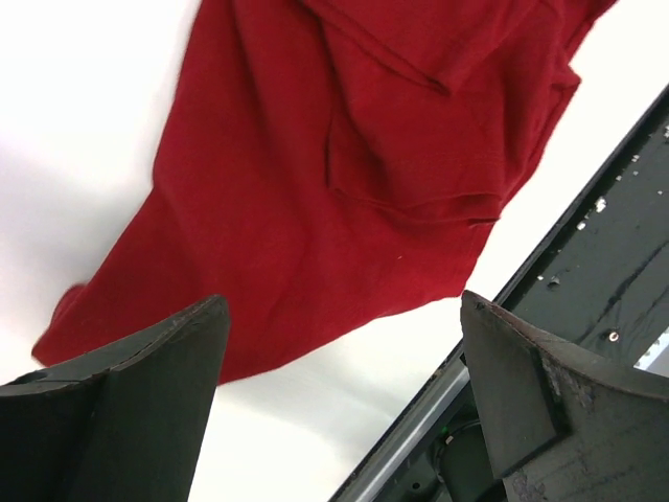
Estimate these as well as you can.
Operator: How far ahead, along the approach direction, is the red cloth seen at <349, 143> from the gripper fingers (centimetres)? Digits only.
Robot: 10.7
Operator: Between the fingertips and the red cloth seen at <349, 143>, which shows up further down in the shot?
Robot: the fingertips
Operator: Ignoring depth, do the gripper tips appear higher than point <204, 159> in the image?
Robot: no
